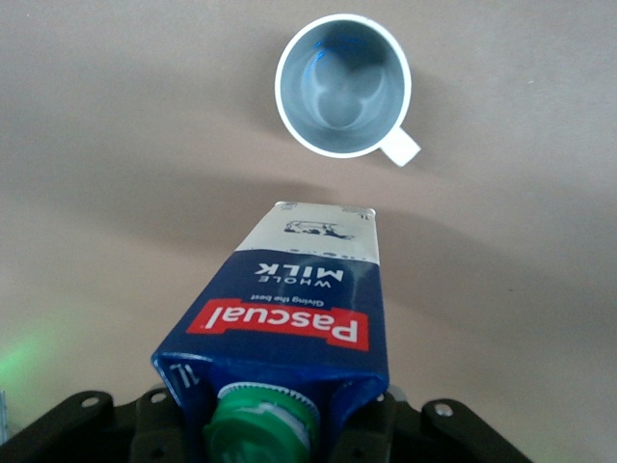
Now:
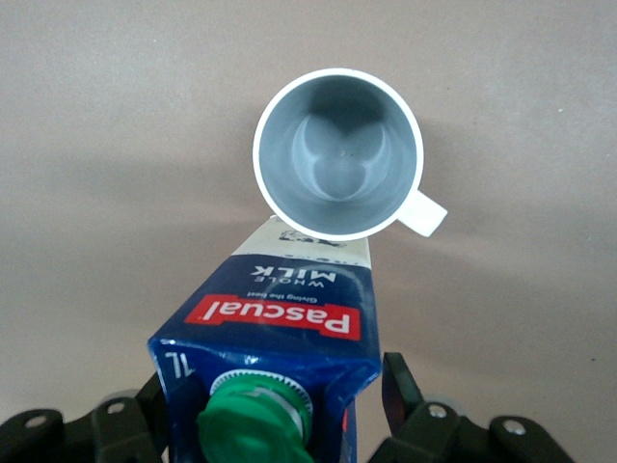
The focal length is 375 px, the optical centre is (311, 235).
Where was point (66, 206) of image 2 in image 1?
[91, 96]
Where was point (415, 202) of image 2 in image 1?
[396, 136]
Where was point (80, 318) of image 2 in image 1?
[95, 199]
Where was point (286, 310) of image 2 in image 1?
moved
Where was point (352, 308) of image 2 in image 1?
moved
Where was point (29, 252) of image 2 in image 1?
[53, 132]
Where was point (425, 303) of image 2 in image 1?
[391, 227]
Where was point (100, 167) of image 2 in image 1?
[127, 64]
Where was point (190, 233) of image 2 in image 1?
[202, 138]
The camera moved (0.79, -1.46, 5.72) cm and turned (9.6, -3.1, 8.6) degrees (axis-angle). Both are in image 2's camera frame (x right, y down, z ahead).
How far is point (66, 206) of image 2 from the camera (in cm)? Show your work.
Match in image 1: (91, 96)
Lens distortion: small
Without the rotation = (91, 96) rotated by (-9.6, 3.1, -8.6) degrees = (113, 197)
Disparity in x = 113 - 66 = 47 px
Pixels from centre = 113 - 311 = -198 px
Depth = (focal length * move right - pixels from centre * move ahead) / disparity = (375 * 0.79 - (-198) * 5.72) / 47 = (296.25 - (-1132.56)) / 47 = 1428.81 / 47 = 30.4 cm
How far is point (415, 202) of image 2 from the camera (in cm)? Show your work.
Match in image 1: (396, 136)
Lens distortion: small
Without the rotation = (396, 136) rotated by (-9.6, 3.1, -8.6) degrees = (404, 187)
Disparity in y = 187 - 202 = -15 px
Pixels from centre = 187 - 235 = -48 px
Depth = (focal length * move down - pixels from centre * move ahead) / disparity = (375 * (-1.46) - (-48) * 5.72) / (-15) = (-547.5 - (-274.56)) / (-15) = -272.94 / (-15) = 18.2 cm
